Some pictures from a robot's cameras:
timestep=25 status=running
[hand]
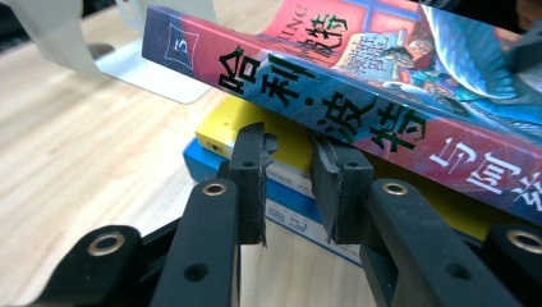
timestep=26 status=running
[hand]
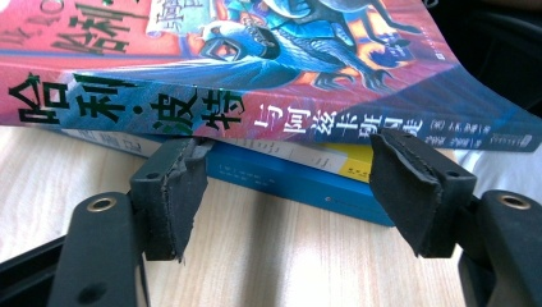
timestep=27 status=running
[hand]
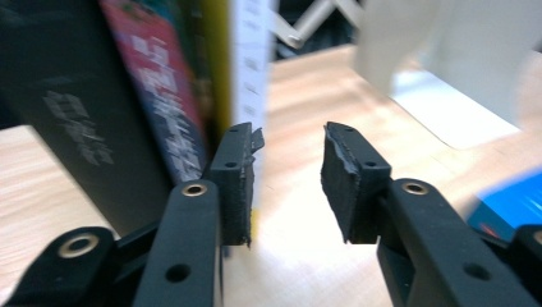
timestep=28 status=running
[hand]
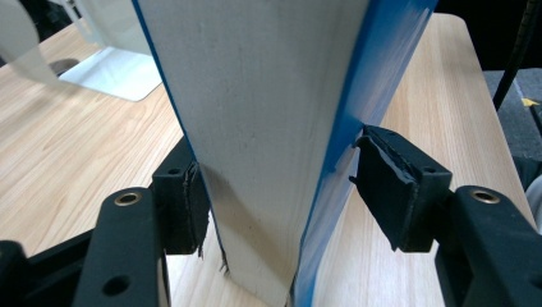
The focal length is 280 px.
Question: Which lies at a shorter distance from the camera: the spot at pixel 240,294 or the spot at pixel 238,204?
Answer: Of the spot at pixel 240,294 and the spot at pixel 238,204, nearest the camera position is the spot at pixel 238,204.

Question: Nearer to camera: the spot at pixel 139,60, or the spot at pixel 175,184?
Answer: Comparing how far the spot at pixel 139,60 and the spot at pixel 175,184 are from the camera, the nearer is the spot at pixel 175,184.

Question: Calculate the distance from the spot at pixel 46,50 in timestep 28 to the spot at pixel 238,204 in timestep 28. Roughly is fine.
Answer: A string stretched from the spot at pixel 46,50 in timestep 28 to the spot at pixel 238,204 in timestep 28 would measure 47cm.

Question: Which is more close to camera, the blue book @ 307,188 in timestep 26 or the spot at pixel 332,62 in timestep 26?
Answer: Comparing how far the blue book @ 307,188 in timestep 26 and the spot at pixel 332,62 in timestep 26 are from the camera, the nearer is the spot at pixel 332,62 in timestep 26.

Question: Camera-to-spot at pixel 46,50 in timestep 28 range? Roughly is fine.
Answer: Measured from the camera, the spot at pixel 46,50 in timestep 28 is 40cm away.

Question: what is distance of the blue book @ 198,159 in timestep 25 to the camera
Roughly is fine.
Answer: The blue book @ 198,159 in timestep 25 is at a depth of 16cm.

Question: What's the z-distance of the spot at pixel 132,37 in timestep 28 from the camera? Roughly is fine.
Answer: The distance between the lens and the spot at pixel 132,37 in timestep 28 is 36cm.

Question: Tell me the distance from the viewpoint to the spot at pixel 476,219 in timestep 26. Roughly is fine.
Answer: The estimated depth of the spot at pixel 476,219 in timestep 26 from the camera is 7cm.

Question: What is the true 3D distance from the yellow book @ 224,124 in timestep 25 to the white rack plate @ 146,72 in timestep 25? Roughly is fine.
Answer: The yellow book @ 224,124 in timestep 25 and the white rack plate @ 146,72 in timestep 25 sit about 17cm from each other.

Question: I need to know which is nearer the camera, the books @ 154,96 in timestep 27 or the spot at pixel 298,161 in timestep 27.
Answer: Between the books @ 154,96 in timestep 27 and the spot at pixel 298,161 in timestep 27, the one that comes first in depth is the books @ 154,96 in timestep 27.

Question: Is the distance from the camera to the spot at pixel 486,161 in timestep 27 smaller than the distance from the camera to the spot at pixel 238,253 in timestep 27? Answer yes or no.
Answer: no

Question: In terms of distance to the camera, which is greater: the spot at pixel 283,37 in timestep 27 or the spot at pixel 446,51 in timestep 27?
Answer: Between the spot at pixel 283,37 in timestep 27 and the spot at pixel 446,51 in timestep 27, the object deeper in the scene is the spot at pixel 446,51 in timestep 27.

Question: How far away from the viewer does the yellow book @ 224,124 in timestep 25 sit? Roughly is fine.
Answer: The yellow book @ 224,124 in timestep 25 appears at a camera distance of 16cm.

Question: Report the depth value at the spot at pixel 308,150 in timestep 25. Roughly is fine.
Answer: Relative to the camera, the spot at pixel 308,150 in timestep 25 sits at a depth of 14cm.

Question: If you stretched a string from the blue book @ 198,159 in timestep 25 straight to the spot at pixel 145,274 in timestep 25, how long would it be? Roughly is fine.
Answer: The straight-line distance between the blue book @ 198,159 in timestep 25 and the spot at pixel 145,274 in timestep 25 is 10cm.

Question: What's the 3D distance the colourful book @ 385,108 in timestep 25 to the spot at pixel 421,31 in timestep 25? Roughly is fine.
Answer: The segment joining the colourful book @ 385,108 in timestep 25 and the spot at pixel 421,31 in timestep 25 has a length of 12cm.

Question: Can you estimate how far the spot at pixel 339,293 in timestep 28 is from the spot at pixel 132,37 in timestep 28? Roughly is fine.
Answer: The distance from the spot at pixel 132,37 in timestep 28 to the spot at pixel 339,293 in timestep 28 is 38cm.

